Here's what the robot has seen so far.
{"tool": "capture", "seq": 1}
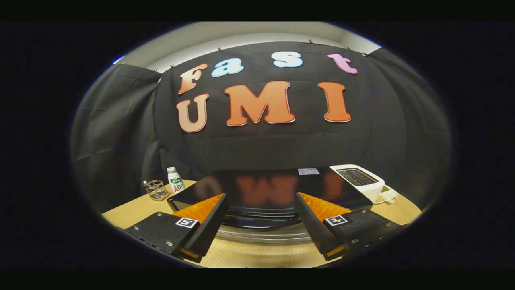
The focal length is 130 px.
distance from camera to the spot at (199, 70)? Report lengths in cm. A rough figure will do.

80

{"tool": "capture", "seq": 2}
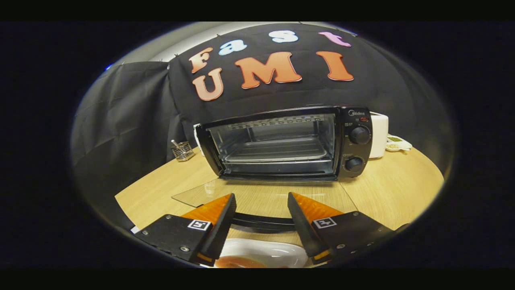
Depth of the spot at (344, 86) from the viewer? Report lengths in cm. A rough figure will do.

64

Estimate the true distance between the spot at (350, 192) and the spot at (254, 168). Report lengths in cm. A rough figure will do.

23

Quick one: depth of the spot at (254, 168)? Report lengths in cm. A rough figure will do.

31

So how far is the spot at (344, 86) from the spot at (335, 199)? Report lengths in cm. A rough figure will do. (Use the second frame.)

83

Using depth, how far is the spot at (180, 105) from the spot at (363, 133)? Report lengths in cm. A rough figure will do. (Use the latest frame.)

143

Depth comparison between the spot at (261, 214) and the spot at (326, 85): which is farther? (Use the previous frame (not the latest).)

spot at (326, 85)

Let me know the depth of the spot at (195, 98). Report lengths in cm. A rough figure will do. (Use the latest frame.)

101

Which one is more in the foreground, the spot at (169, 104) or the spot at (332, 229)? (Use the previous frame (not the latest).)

spot at (332, 229)

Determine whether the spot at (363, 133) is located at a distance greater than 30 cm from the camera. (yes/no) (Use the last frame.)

No

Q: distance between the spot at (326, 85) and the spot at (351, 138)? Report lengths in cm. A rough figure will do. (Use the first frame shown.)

42

